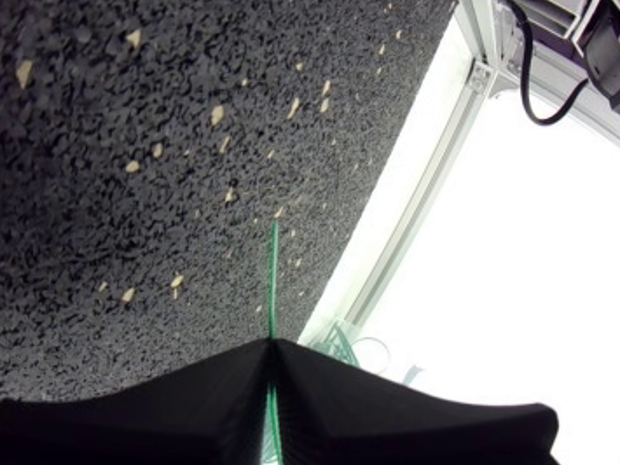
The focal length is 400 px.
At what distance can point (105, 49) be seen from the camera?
60mm

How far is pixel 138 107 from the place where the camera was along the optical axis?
7.5cm

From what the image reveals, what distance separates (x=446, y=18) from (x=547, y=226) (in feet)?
1.574

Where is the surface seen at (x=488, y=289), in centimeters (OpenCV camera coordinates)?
(31.5, 9.8, 64.7)

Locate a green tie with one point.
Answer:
(273, 278)

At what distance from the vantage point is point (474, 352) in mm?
683

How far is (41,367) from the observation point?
0.084 meters

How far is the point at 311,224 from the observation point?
8.52 inches

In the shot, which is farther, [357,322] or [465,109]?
[357,322]

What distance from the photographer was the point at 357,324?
743mm

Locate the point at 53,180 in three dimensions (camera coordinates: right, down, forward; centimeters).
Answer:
(-4.9, -1.0, 6.5)

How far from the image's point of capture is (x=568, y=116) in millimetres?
512

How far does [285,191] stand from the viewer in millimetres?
164

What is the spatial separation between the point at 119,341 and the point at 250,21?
10.3 cm

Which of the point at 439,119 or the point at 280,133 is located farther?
the point at 439,119

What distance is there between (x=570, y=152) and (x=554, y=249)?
16.1 cm

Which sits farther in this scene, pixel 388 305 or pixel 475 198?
pixel 388 305

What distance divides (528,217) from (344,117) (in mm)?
540
